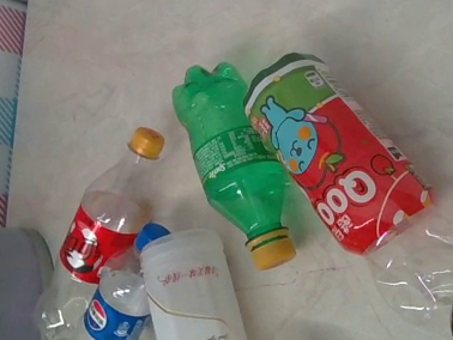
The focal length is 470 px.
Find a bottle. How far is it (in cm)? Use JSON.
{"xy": [242, 176], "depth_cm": 32.5}
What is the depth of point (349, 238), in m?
0.254
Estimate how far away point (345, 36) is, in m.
0.341
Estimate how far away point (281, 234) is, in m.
0.321
